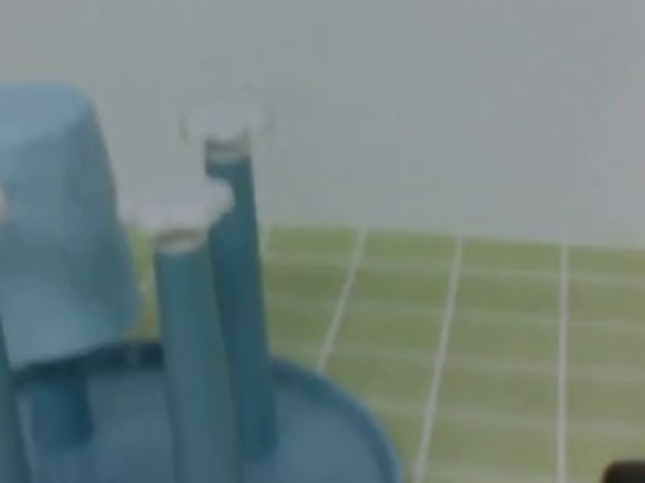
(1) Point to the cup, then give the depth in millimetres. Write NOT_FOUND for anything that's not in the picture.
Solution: (x=39, y=220), 420 mm
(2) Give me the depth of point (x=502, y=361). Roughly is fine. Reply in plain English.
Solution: I'd estimate 540 mm.
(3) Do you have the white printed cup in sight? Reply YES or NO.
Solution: NO
